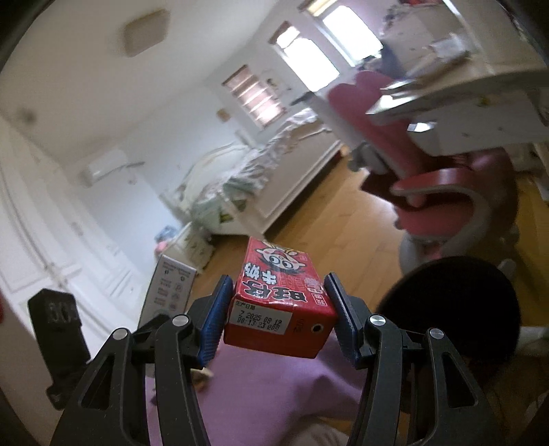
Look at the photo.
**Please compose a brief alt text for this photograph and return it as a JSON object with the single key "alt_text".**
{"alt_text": "Tilted view of a bedroom with a robotic gripper in the foreground and a bed and chair behind it."}

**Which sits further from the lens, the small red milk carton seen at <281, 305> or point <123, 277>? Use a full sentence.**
Given point <123, 277> and the small red milk carton seen at <281, 305>, the farther one from the lens is point <123, 277>.

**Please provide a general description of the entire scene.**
The photograph shows an indoor room, viewed at a pronounced tilt, with white walls, a wood-toned floor and bright windows. A gripper occupies the foreground above a purple surface, with a red printed package between its fingers. A bed and a reddish chair are visible in the background.

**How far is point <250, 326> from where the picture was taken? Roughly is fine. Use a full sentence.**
The depth of point <250, 326> is 0.1 m.

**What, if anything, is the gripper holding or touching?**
The gripper is holding a small red package with dark printing and a cartoon design.

